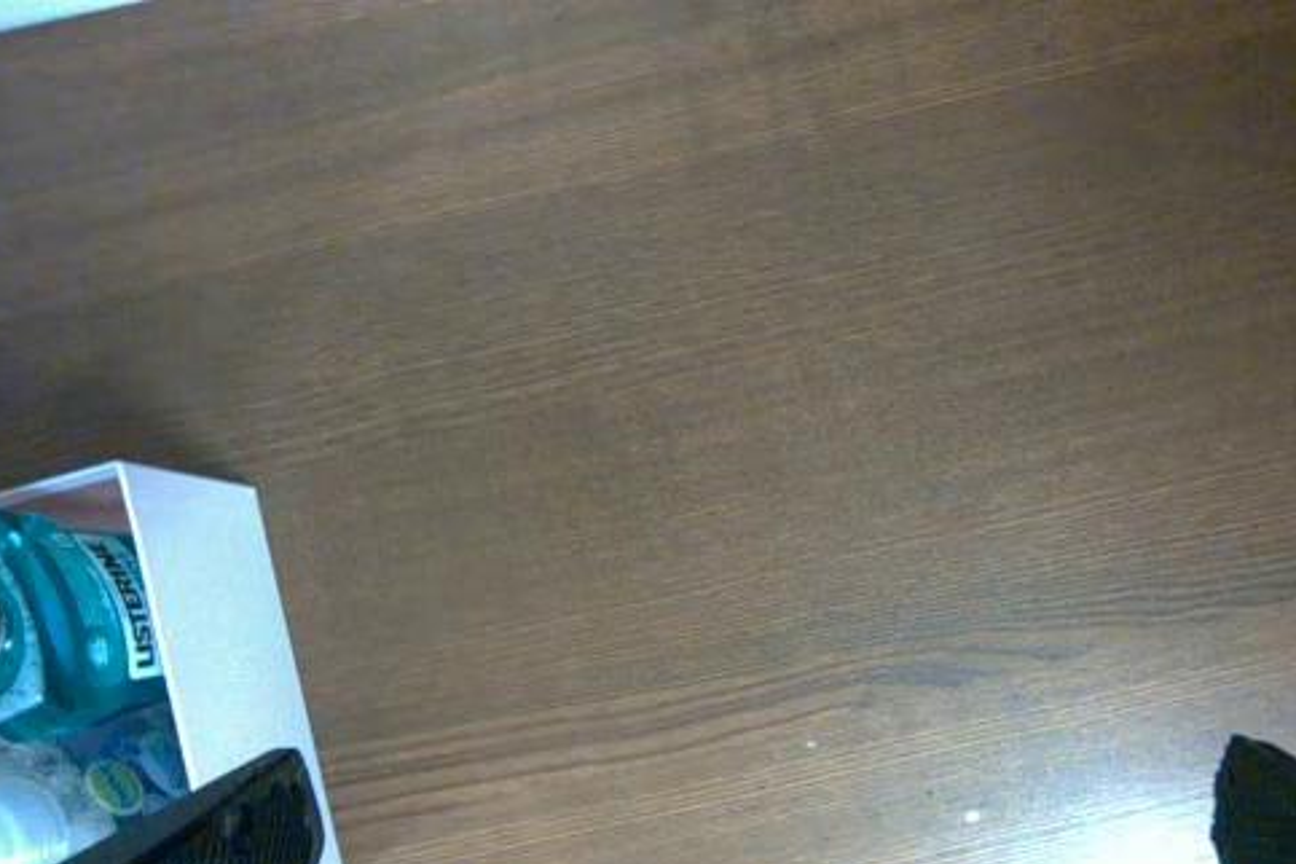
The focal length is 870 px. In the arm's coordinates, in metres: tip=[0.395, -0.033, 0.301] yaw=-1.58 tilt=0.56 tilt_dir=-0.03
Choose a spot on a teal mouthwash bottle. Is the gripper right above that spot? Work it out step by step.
Teal mouthwash bottle: at (20, 626)
Going straight down, the gripper lands at: (731, 644)
Gap right in the image ~ -0.229 m
Gap up in the image ~ 0.011 m
Image right, in the arm's axes = (cos(yaw), sin(yaw)) = (cos(-1.58), sin(-1.58)) = (-0.009, -1.000)
Image up, in the arm's axes = (-sin(yaw), cos(yaw)) = (1.000, -0.009)
Move = gap right * image right + gap up * image up = -0.229 * (-0.009, -1.000) + 0.011 * (1.000, -0.009) = (0.013, 0.229) m
Target = tip + move = (0.395, -0.033) + (0.013, 0.229) = (0.408, 0.196) m
Distance to move = sqrt(0.013**2 + 0.229**2) = 0.229 m
Lined up (within 0.02 m)? 0.229 >= 0.02, so no
